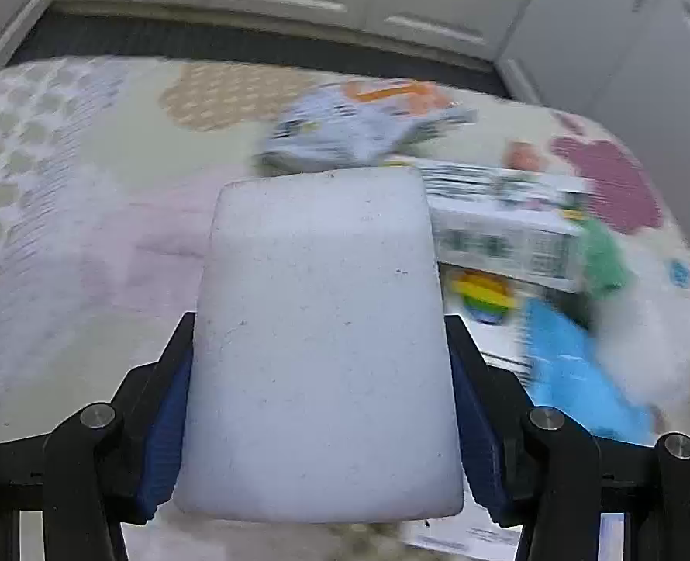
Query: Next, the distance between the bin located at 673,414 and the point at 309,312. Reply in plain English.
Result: I can't find the bin in this picture.
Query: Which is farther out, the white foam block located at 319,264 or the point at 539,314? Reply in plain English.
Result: the point at 539,314
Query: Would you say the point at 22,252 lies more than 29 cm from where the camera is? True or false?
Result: False
